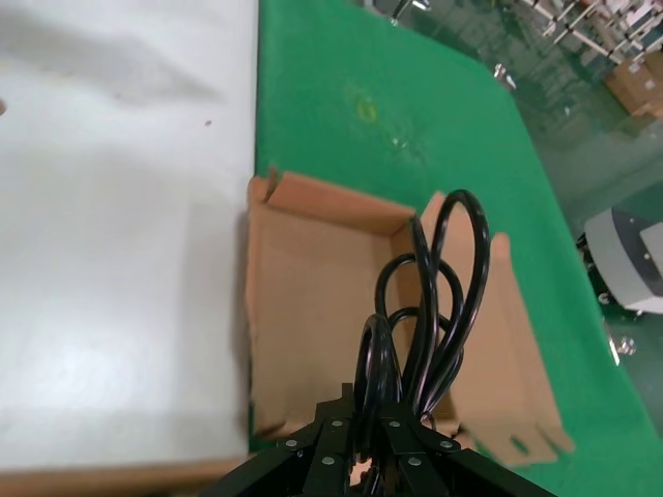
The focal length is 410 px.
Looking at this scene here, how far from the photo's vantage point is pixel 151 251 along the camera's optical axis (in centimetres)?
37.6

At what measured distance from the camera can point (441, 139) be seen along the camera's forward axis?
2.273ft

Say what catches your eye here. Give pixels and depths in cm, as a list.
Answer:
- empty box (310, 301): 42.2 cm

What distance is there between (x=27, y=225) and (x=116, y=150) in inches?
4.44

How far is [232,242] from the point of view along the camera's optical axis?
41.8 centimetres

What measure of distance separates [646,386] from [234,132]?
2.465 m

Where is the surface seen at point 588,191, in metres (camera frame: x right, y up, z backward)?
(1.819, 0.427, -2.867)

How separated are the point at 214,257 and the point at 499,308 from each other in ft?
1.278

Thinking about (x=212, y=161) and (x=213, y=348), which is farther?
(x=212, y=161)

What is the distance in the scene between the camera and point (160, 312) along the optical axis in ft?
1.161

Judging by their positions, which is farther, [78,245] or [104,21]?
[104,21]

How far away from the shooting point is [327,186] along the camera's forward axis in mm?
435

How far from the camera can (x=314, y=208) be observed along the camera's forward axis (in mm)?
459

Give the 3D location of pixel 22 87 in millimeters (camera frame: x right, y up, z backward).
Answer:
(-308, 162, -396)

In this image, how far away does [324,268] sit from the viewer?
17.71 inches

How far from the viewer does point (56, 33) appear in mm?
444

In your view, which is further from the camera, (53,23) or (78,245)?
(53,23)

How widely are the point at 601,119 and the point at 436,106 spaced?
3.790m
